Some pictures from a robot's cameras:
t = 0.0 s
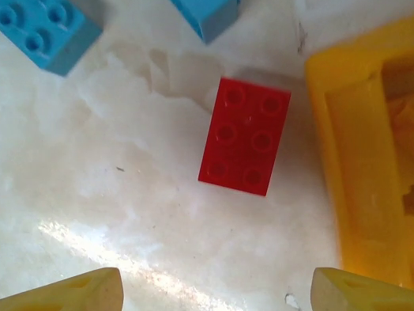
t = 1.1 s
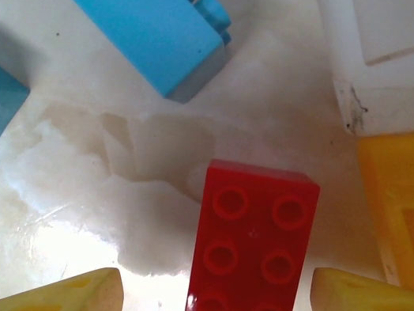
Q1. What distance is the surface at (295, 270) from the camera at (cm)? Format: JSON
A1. {"answer_cm": 8.5}

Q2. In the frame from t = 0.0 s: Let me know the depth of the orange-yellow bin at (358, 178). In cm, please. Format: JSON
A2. {"answer_cm": 11.5}

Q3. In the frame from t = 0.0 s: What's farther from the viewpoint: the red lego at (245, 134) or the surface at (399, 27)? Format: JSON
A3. {"answer": "red lego at (245, 134)"}

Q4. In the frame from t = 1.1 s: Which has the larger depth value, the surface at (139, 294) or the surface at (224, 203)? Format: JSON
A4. {"answer": "surface at (139, 294)"}

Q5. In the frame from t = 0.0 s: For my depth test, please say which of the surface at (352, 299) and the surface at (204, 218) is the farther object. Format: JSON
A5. {"answer": "surface at (204, 218)"}

